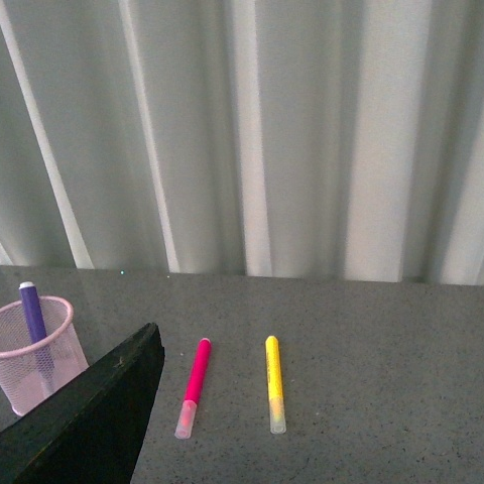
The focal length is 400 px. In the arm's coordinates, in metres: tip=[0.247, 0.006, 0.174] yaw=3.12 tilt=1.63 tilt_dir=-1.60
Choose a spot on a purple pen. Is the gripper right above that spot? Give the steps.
Purple pen: pixel (34, 318)
Spot straight below the gripper: below the picture
Error right in the picture ≈ -0.270 m
Error up in the picture ≈ 0.250 m
Picture right, in the arm's axes = (cos(yaw), sin(yaw)) = (cos(3.12), sin(3.12)) = (-1.000, 0.022)
Picture up, in the arm's axes = (-sin(yaw), cos(yaw)) = (-0.022, -1.000)
Move = error right * picture right + error up * picture up = -0.270 * (-1.000, 0.022) + 0.250 * (-0.022, -1.000) = (0.265, -0.256) m
Goal = tip + move = (0.247, 0.006) + (0.265, -0.256) = (0.512, -0.250) m
Length of the move = sqrt(0.265^2 + (-0.256)^2) = 0.368 m
Lined up (within 0.02 m)? 0.368 >= 0.02, so no
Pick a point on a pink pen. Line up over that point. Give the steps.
Pink pen: pixel (195, 383)
Spot straight below the gripper: below the picture
Error right in the picture ≈ -0.118 m
Error up in the picture ≈ 0.252 m
Picture right, in the arm's axes = (cos(yaw), sin(yaw)) = (cos(3.12), sin(3.12)) = (-1.000, 0.022)
Picture up, in the arm's axes = (-sin(yaw), cos(yaw)) = (-0.022, -1.000)
Move = error right * picture right + error up * picture up = -0.118 * (-1.000, 0.022) + 0.252 * (-0.022, -1.000) = (0.112, -0.255) m
Goal = tip + move = (0.247, 0.006) + (0.112, -0.255) = (0.359, -0.249) m
Length of the move = sqrt(0.112^2 + (-0.255)^2) = 0.279 m
Lined up already (within 0.02 m)? 0.279 >= 0.02, so no
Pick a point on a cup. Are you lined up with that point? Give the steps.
Cup: pixel (5, 387)
Spot straight below the gripper: below the picture
Error right in the picture ≈ -0.295 m
Error up in the picture ≈ 0.211 m
Picture right, in the arm's axes = (cos(yaw), sin(yaw)) = (cos(3.12), sin(3.12)) = (-1.000, 0.022)
Picture up, in the arm's axes = (-sin(yaw), cos(yaw)) = (-0.022, -1.000)
Move = error right * picture right + error up * picture up = -0.295 * (-1.000, 0.022) + 0.211 * (-0.022, -1.000) = (0.290, -0.217) m
Goal = tip + move = (0.247, 0.006) + (0.290, -0.217) = (0.537, -0.211) m
Length of the move = sqrt(0.290^2 + (-0.217)^2) = 0.362 m
Lined up (within 0.02 m)? 0.362 >= 0.02, so no
